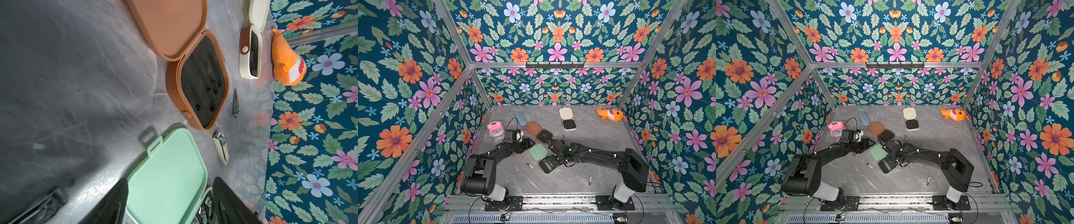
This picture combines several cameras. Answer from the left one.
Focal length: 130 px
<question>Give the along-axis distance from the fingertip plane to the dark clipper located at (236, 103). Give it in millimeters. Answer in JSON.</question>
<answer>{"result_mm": 200}</answer>
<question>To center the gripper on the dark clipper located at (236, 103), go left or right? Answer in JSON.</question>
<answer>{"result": "right"}</answer>
